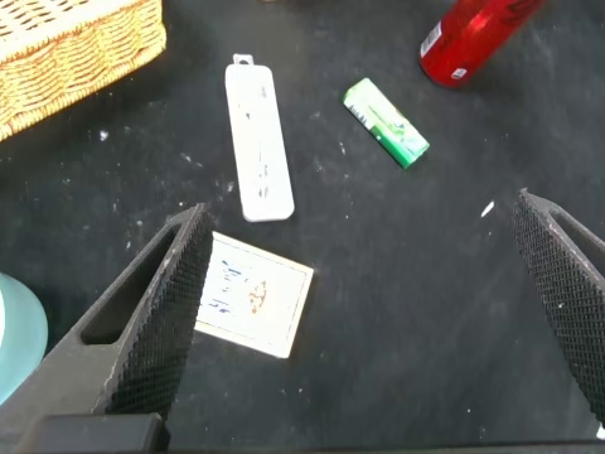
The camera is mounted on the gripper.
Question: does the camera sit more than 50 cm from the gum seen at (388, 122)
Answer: No

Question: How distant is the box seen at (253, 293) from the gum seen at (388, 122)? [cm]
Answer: Estimated: 18.3 cm.

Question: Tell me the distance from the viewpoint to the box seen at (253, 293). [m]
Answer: The camera is 0.265 m from the box seen at (253, 293).

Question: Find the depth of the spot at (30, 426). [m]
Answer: I'd estimate 0.064 m.

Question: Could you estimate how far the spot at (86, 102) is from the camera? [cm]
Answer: The spot at (86, 102) sits about 28.7 cm away.

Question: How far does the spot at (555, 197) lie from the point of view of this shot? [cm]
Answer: Looks like 39.6 cm.

